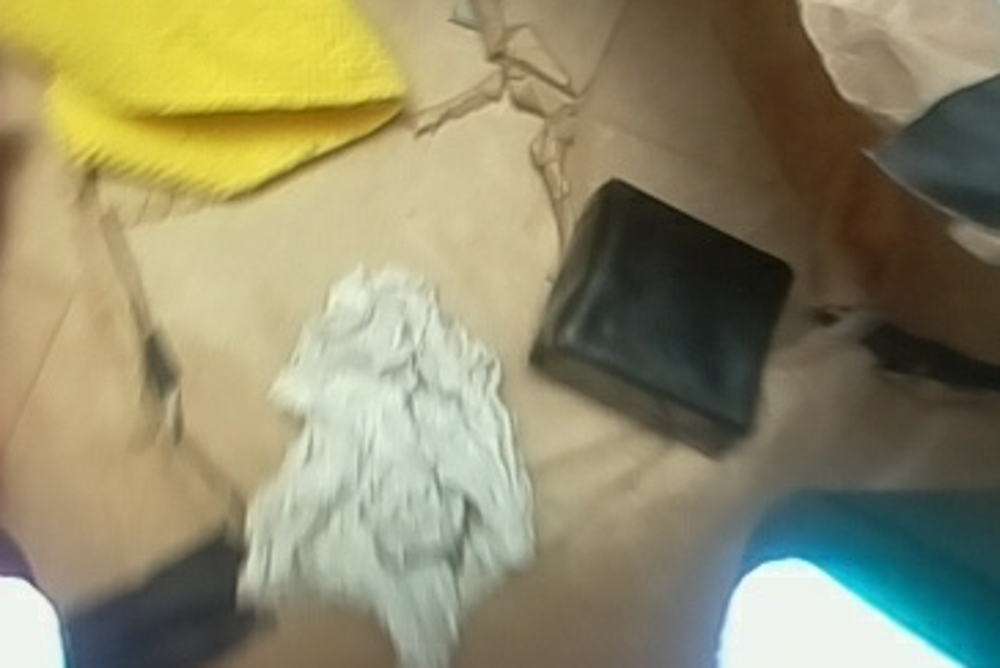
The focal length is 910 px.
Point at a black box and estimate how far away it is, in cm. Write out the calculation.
Position in the image: (660, 323)
Edge pixels: (561, 267), (763, 367)
Apparent span = √((763 - 561)² + (367 - 267)²) = 225 px
Real span ≈ 4.8 cm
Depth = focal length × real span / apparent span = 910 × 4.8 / 225 = 19.4 cm
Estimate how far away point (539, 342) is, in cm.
20.4
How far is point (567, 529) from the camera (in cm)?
20.4
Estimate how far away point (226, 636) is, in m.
0.204
